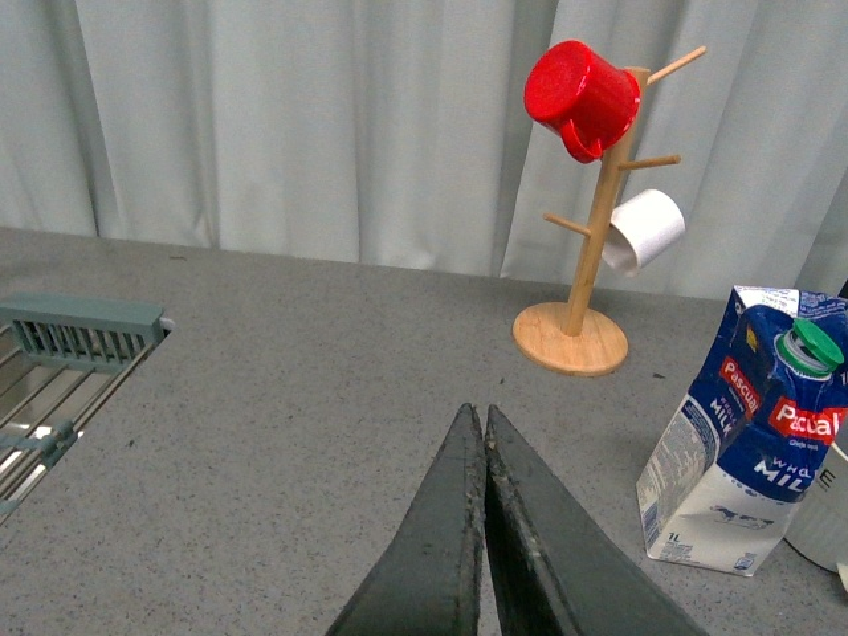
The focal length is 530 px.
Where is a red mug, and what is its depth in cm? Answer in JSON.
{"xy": [578, 98], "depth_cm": 40.6}
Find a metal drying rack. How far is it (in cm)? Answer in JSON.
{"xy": [61, 363], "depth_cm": 61.8}
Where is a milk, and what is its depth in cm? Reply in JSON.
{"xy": [749, 431], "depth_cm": 30.3}
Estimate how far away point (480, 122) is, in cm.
62.0
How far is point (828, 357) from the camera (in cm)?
28.0
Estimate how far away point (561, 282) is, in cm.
72.9
